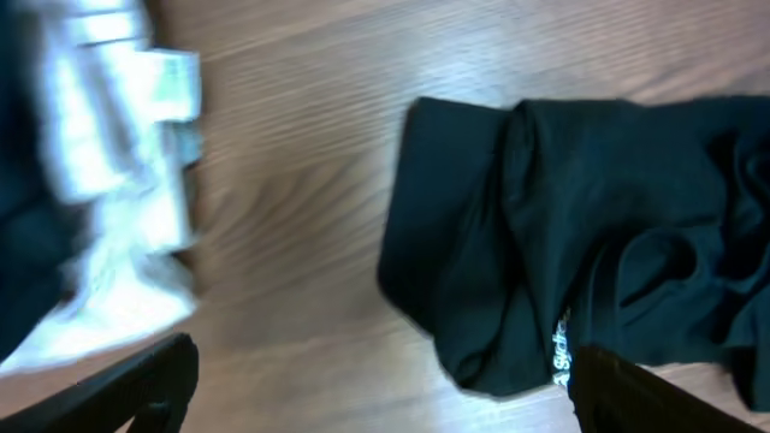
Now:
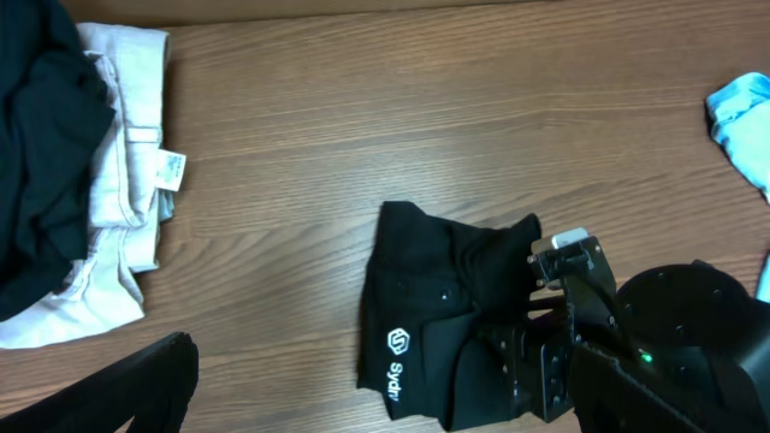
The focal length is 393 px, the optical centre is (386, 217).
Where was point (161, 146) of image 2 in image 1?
[153, 42]
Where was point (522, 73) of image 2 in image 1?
out of view
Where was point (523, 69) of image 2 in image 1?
out of view
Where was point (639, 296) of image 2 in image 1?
moved
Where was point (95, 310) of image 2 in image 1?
[129, 307]
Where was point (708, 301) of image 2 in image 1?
moved
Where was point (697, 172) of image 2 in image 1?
out of view
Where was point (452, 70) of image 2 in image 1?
out of view
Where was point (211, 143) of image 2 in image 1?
[229, 26]
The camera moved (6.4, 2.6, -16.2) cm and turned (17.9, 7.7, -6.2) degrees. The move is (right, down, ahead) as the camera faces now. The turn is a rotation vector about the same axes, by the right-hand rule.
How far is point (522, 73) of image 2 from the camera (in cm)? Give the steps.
In image 1: out of view, so can't triangulate
Depth ~ 50.4 cm
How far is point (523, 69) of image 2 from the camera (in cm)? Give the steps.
In image 1: out of view, so can't triangulate
Depth ~ 50.5 cm
